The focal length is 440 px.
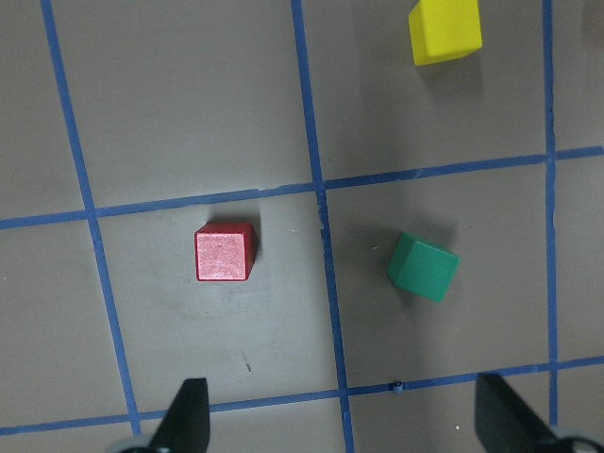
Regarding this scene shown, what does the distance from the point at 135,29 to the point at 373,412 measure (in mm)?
477

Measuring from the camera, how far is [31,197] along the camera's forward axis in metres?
0.447

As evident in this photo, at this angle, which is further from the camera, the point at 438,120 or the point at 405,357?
the point at 405,357

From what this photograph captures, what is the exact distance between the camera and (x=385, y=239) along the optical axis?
1.523ft

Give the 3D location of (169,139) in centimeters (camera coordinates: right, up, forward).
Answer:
(-13.6, 9.0, 44.0)

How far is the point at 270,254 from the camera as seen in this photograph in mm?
465

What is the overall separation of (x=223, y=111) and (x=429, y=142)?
21.1 centimetres

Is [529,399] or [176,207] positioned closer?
[176,207]

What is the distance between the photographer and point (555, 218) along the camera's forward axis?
18.27 inches

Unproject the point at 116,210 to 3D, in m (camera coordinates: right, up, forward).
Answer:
(-0.194, 0.018, 0.452)

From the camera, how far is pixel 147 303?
472 millimetres

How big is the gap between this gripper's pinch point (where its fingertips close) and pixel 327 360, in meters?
0.341

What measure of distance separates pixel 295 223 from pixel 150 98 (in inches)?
7.49

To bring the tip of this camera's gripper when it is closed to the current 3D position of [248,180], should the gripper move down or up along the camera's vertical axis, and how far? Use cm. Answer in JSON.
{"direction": "up", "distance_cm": 10.6}

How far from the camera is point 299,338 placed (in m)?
0.483

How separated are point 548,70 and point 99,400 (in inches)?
23.36

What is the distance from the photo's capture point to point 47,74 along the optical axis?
0.425 metres

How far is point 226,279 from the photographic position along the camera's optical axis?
1.371ft

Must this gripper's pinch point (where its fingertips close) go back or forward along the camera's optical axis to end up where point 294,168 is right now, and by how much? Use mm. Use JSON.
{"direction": "forward", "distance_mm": 288}

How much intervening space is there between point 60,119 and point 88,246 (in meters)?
0.131

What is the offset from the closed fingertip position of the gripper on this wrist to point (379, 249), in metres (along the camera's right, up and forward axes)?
(0.068, 0.035, 0.306)

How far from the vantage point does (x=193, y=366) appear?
487mm

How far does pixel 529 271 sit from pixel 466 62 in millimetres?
231

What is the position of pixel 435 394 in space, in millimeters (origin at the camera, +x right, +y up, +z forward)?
(150, -191, 500)

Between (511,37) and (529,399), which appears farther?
(529,399)
